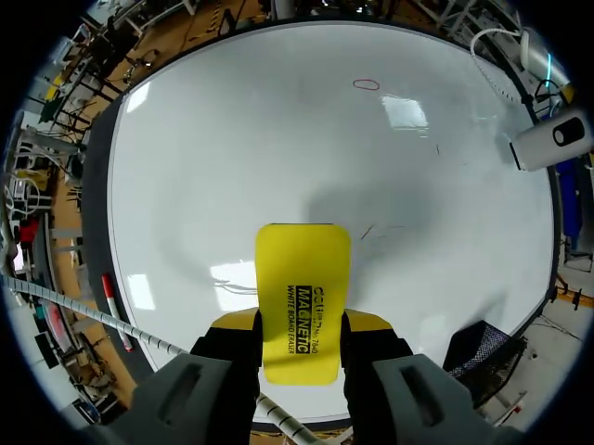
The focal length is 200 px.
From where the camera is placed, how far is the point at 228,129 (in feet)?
0.58

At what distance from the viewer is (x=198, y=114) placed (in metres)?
0.18

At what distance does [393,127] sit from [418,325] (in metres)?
0.22

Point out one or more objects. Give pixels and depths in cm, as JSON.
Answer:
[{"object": "whiteboard", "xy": [277, 139], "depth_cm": 17.5}]

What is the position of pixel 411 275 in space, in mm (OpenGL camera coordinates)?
(110, -49, -170)

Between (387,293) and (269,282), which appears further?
(387,293)

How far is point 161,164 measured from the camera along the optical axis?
182mm

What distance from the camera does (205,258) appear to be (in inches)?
7.06

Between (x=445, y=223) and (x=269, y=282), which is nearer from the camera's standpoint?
(x=269, y=282)

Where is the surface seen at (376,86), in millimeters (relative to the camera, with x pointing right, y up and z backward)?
(84, 159, -168)

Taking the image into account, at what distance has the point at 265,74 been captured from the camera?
17.4 cm

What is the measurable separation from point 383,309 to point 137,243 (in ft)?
0.98

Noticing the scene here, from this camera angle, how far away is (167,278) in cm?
18.2

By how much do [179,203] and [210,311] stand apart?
121 mm

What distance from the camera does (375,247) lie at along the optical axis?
17.2 cm

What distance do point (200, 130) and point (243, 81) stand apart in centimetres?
7.8

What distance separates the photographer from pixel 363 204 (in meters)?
0.17
